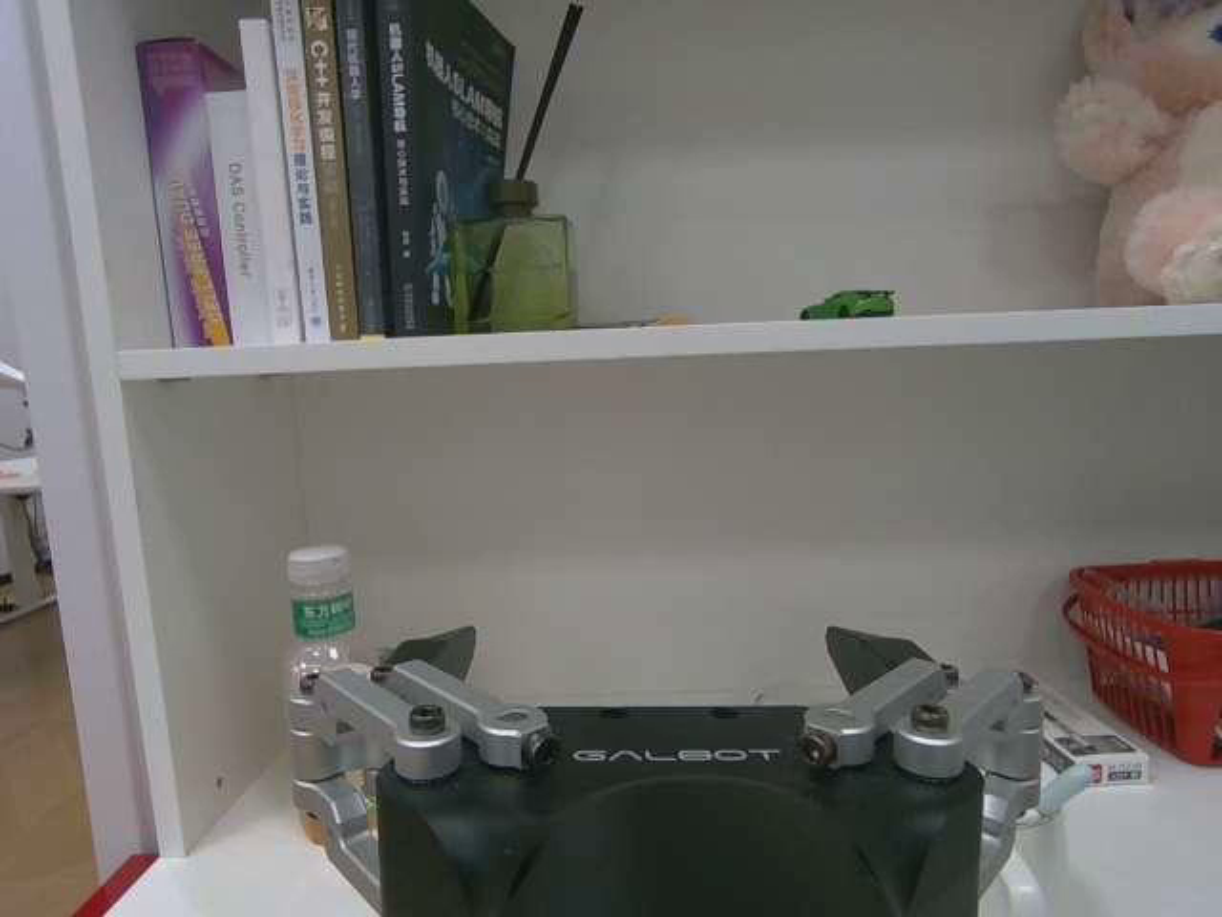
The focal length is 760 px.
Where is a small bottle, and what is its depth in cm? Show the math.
Location: (319, 572)
Endpoints: (293, 620), (354, 620)
Size in the image = 354 - 293 = 61 px
Actual size: about 4.0 cm
Distance = focal length * actual size / size in the image = 760 * 4.0 / 61 = 49.8 cm
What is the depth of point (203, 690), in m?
0.545
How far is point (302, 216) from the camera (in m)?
0.503
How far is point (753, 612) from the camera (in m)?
0.730
